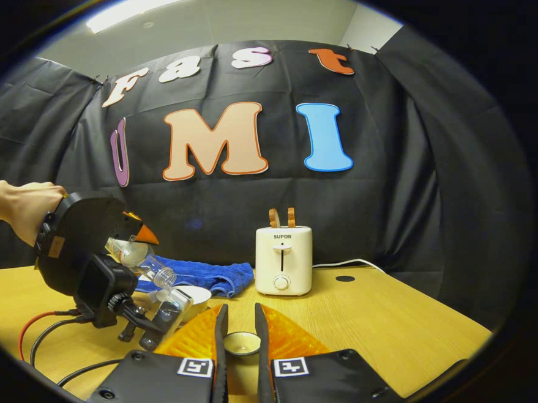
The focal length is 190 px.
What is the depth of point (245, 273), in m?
0.515
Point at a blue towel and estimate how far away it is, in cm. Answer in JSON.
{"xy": [227, 279], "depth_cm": 43.4}
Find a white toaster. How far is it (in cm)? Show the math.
Location: (284, 244)
Endpoints: (255, 260), (312, 260)
Size in pixels = 312 - 255 = 57 px
Actual size ≈ 12.8 cm
Distance = focal length * actual size / size in pixels = 190 * 12.8 / 57 = 42.7 cm
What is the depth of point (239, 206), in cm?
65.4
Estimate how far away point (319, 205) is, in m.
0.597
